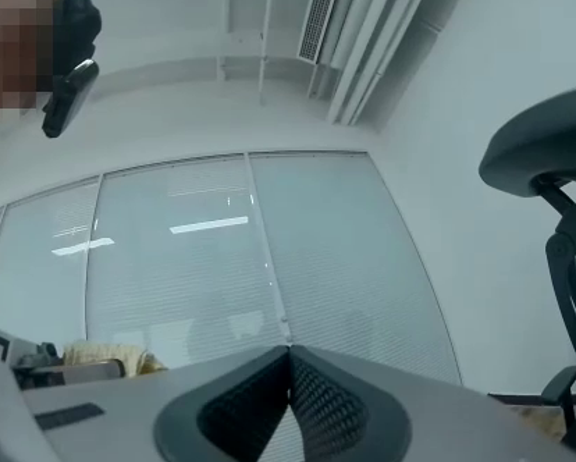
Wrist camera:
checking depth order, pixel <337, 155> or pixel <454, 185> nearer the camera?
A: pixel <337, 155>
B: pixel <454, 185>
B
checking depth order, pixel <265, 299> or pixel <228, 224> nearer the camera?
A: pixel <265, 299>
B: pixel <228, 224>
A
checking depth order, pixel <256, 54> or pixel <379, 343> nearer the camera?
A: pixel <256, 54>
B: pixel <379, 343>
B
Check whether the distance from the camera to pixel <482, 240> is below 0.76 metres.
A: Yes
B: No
B
